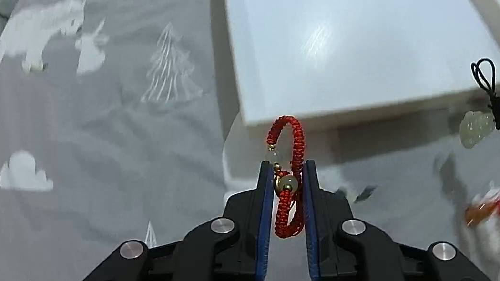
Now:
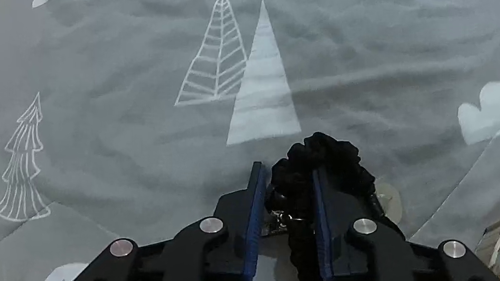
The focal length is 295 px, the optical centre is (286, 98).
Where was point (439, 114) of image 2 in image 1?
out of view
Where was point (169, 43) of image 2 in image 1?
hidden
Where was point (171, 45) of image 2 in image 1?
hidden
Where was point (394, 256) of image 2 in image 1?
on the gripper
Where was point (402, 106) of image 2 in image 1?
out of view
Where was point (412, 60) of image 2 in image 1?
out of view
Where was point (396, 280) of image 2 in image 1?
on the gripper
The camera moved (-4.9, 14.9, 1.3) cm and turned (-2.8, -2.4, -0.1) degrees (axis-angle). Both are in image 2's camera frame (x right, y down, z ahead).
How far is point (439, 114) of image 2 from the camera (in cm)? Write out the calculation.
In image 1: out of view, so can't triangulate
Depth ≈ 14.5 cm
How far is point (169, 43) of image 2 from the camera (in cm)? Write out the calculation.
In image 1: hidden, so can't triangulate
Depth ≈ 15.4 cm
